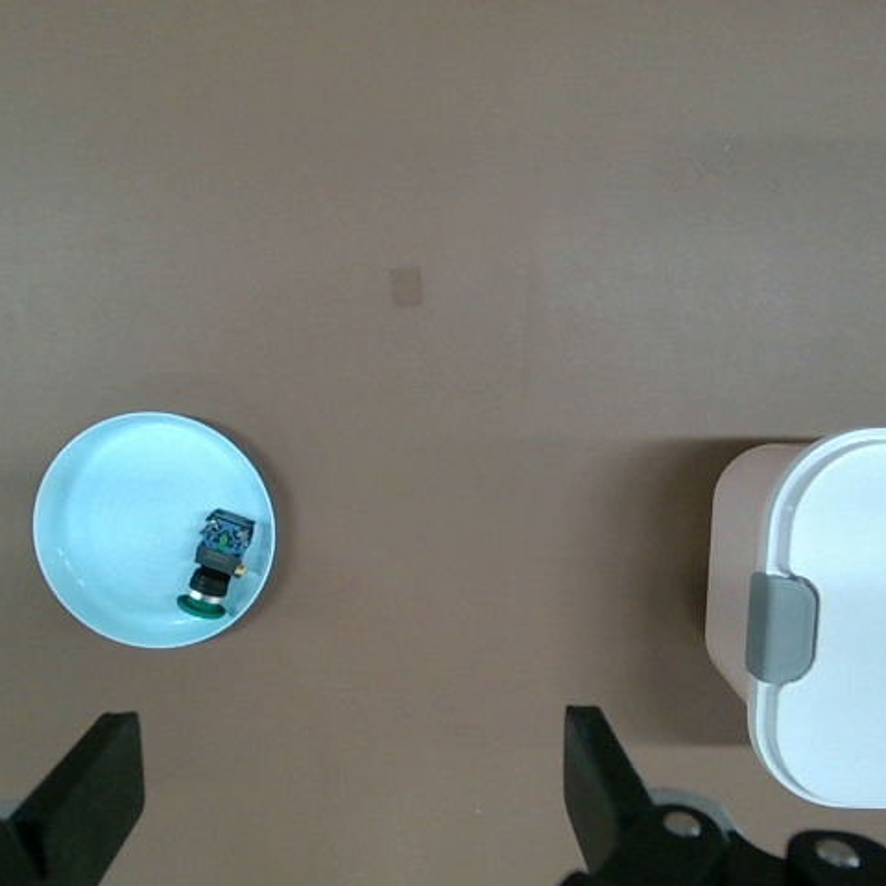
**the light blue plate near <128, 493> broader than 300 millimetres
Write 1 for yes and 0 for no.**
0

